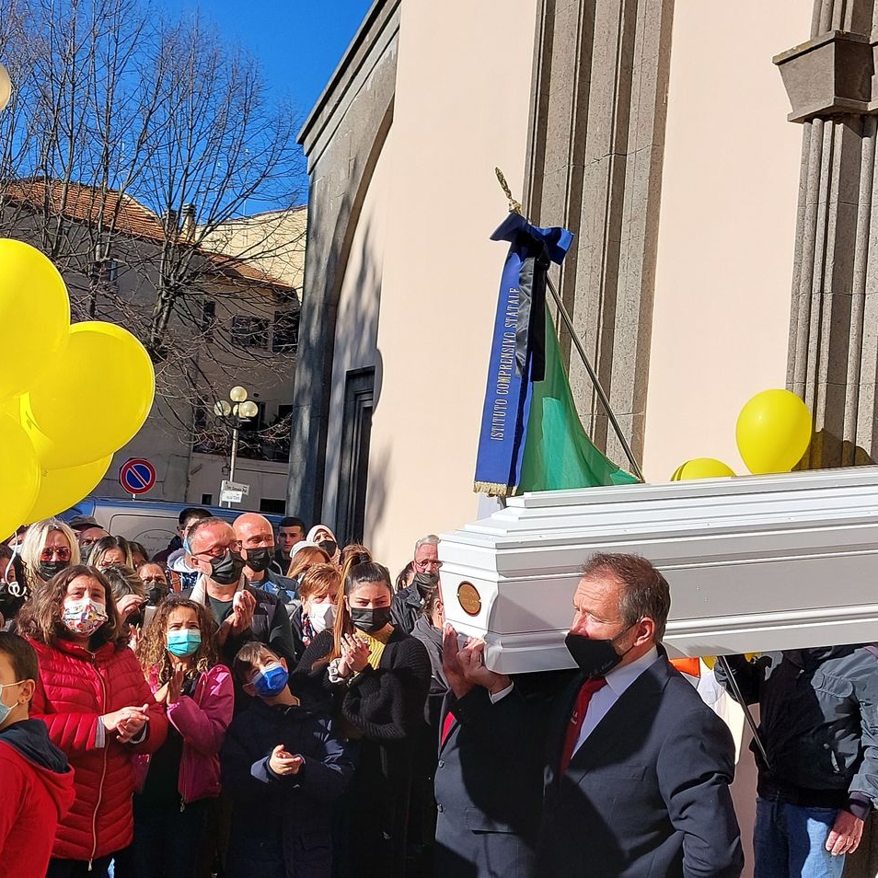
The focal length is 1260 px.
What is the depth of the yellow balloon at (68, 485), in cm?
466.0
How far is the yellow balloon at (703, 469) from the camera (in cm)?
585.9
